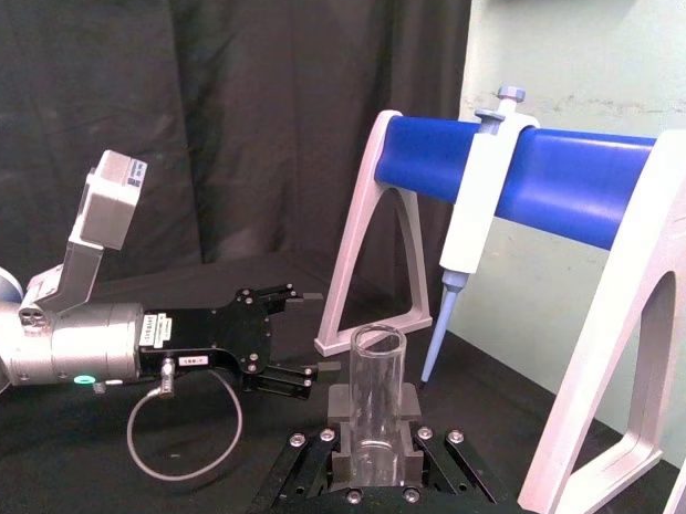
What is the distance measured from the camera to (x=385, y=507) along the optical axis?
100mm

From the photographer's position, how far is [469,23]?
0.77m

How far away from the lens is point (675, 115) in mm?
567

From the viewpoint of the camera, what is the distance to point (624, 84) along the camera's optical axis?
608 mm

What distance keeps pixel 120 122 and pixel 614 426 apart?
0.91 metres

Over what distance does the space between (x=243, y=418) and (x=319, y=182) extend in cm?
50.6

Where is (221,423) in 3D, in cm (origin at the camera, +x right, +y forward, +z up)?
(-11.3, 40.5, -15.7)

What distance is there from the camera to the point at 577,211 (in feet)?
0.94

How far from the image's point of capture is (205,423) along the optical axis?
0.40 meters

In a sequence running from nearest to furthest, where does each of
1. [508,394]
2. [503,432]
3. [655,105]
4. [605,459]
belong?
[605,459] → [503,432] → [508,394] → [655,105]

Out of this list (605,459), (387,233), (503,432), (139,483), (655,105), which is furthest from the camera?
(387,233)

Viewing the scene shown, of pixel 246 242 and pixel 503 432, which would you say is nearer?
pixel 503 432

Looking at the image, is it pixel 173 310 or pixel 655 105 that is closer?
pixel 173 310

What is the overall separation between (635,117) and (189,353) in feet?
2.13

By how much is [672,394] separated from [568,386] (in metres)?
0.51

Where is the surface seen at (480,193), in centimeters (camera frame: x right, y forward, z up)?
(10.0, 31.7, 4.6)

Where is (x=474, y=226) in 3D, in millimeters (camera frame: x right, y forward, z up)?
(97, 323, 23)

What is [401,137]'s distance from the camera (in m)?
0.44

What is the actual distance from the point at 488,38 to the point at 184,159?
0.57 meters

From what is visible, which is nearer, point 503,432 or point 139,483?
point 139,483

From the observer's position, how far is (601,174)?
27.4 centimetres

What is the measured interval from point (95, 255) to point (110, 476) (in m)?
0.21

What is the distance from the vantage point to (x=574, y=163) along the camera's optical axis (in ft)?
0.95
